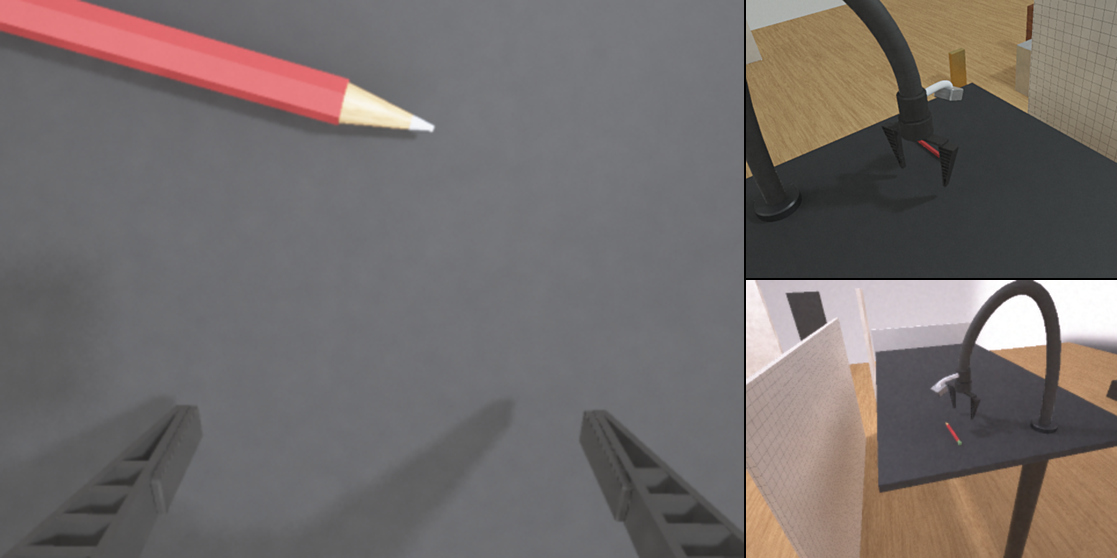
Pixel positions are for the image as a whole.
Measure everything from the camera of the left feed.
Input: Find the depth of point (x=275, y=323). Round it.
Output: It's 0.17 m away.
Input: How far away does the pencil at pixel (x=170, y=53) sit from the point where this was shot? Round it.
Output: The depth is 0.12 m.
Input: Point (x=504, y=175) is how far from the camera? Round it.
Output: Approximately 0.15 m.
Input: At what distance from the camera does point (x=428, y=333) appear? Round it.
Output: Point (x=428, y=333) sits about 0.17 m away.
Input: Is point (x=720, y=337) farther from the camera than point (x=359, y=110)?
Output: Yes
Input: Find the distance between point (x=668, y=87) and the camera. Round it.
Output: About 0.14 m.
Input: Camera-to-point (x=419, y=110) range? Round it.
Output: 0.14 m, roughly.
